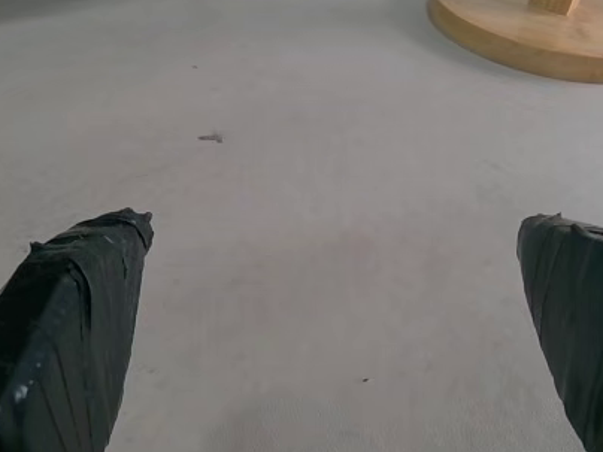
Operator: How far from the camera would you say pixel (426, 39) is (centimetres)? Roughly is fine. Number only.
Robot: 29
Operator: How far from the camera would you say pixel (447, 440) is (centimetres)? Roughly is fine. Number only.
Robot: 14
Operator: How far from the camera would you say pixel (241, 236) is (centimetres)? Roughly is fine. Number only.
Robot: 18
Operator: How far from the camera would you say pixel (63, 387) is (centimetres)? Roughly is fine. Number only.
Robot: 7
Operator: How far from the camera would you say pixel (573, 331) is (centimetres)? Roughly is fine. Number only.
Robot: 9
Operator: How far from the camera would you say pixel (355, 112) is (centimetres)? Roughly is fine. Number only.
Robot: 24
